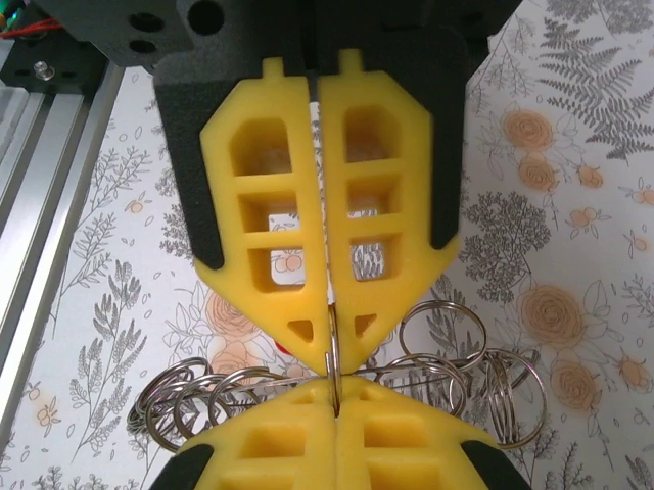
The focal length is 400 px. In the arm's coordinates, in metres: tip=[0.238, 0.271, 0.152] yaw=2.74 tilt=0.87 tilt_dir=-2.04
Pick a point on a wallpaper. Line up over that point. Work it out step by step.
Wallpaper: at (553, 267)
Going straight down, the gripper lands at: (316, 414)
Gap right in the image ≈ 0.157 m
Gap up in the image ≈ 0.086 m
Image right, in the arm's axes = (cos(yaw), sin(yaw)) = (cos(2.74), sin(2.74)) = (-0.920, 0.391)
Image up, in the arm's axes = (-sin(yaw), cos(yaw)) = (-0.391, -0.920)
Move = gap right × image right + gap up × image up = 0.157 × (-0.920, 0.391) + 0.086 × (-0.391, -0.920) = (-0.178, -0.018) m
Target = tip + move = (0.238, 0.271) + (-0.178, -0.018) = (0.060, 0.253) m
Length of the move = √((-0.178)² + (-0.018)²) = 0.179 m
Lined up before the move (within 0.02 m)? 0.179 ≥ 0.02, so no
